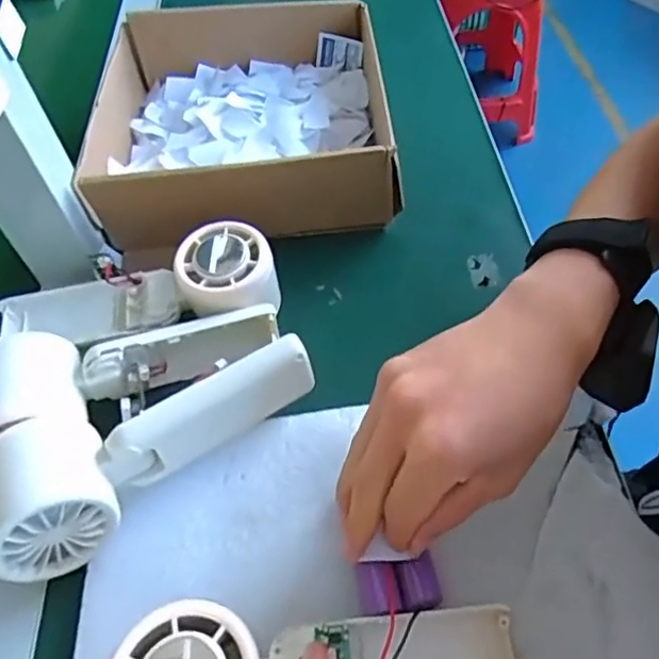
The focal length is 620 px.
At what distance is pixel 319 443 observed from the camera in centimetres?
34.9

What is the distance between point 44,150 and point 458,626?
1.092 feet

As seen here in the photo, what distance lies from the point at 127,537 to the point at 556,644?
8.23 inches

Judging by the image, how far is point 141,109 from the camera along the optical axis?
1.740 ft

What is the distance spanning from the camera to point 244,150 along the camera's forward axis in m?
0.456

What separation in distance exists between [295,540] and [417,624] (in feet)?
0.235

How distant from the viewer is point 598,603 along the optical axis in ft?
0.959

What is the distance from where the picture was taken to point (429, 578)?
29.7 centimetres

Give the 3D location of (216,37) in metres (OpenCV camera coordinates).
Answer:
(-0.096, -0.252, 0.519)

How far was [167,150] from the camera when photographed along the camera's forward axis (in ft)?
1.519

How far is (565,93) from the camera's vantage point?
1.660 meters

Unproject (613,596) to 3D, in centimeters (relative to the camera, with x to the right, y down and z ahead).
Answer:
(13.4, 12.4, 29.4)

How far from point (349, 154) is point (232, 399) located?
16.8 cm

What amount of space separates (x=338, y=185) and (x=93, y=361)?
0.598 ft

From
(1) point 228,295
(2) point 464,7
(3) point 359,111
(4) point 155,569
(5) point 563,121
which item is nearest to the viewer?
(4) point 155,569

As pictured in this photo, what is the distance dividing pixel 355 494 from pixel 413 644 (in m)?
0.067

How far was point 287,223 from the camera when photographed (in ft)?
1.436

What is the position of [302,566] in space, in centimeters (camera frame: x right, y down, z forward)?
(-1.1, 11.2, 31.7)

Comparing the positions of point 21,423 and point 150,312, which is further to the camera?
point 150,312

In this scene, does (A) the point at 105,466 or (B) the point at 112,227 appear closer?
(A) the point at 105,466

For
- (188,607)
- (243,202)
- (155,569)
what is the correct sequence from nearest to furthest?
(188,607) < (155,569) < (243,202)

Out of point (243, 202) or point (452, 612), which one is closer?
point (452, 612)

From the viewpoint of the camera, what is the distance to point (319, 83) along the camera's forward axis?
515mm
